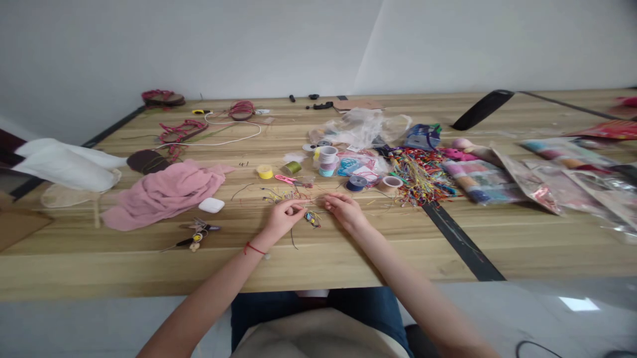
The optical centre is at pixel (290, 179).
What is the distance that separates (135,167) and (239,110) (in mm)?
547

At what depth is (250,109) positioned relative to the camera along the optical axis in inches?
30.87

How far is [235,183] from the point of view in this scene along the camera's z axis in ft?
1.568

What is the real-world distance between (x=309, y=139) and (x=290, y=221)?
0.449m

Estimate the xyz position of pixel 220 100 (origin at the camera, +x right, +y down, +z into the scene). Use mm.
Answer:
(-422, -632, 936)

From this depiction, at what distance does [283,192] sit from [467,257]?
1.440 ft

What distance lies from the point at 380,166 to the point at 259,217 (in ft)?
1.410

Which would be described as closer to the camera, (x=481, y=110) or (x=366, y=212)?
(x=366, y=212)

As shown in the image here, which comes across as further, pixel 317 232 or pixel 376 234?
pixel 317 232

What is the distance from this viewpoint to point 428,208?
0.405 meters

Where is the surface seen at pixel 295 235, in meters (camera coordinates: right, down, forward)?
(0.013, 0.169, 0.357)

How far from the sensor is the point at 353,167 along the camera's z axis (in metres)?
0.491

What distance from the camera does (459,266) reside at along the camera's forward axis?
315 mm

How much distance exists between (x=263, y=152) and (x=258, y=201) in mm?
261

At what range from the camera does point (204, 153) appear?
0.584m

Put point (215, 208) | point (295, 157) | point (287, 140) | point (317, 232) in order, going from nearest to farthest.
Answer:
point (317, 232)
point (215, 208)
point (295, 157)
point (287, 140)

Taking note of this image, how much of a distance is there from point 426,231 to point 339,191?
23.0 centimetres

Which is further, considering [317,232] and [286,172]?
[286,172]

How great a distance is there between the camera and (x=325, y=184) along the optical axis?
1.524ft

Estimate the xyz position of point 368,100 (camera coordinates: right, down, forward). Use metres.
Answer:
(0.459, -0.614, 0.904)

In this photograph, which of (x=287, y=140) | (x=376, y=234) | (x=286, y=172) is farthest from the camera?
(x=287, y=140)

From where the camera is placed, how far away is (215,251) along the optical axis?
33.9 cm

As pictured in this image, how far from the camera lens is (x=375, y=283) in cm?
29.6
